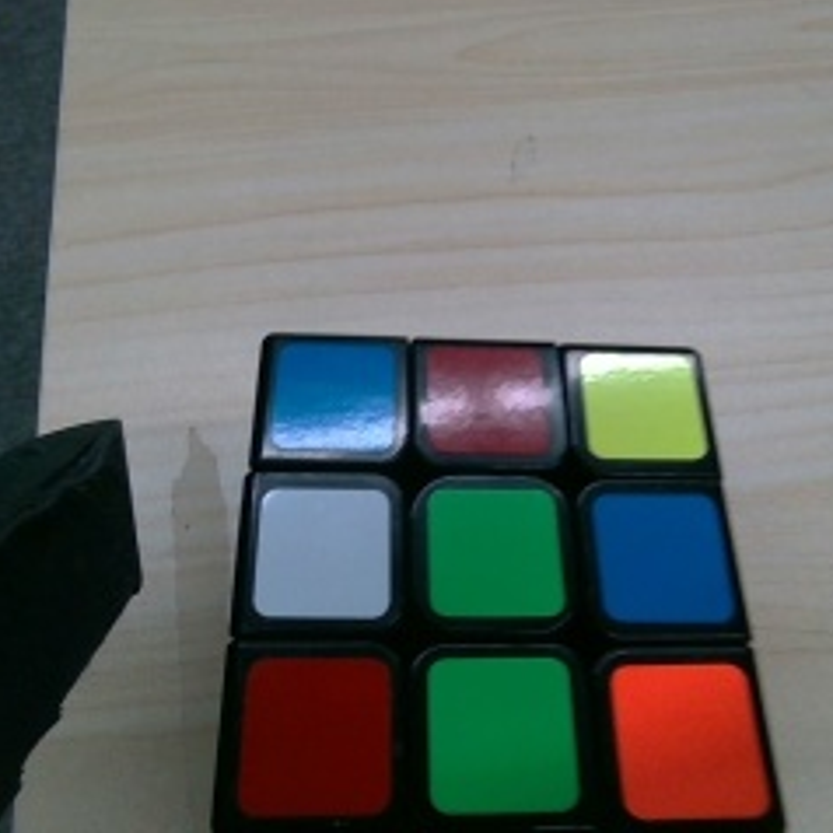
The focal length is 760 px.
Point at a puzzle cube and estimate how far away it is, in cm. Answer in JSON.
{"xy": [495, 579], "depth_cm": 8.2}
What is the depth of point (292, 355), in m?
0.09
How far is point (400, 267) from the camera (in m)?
0.17
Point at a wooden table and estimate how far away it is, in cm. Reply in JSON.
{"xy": [659, 166], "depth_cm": 18.9}
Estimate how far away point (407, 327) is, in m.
0.16
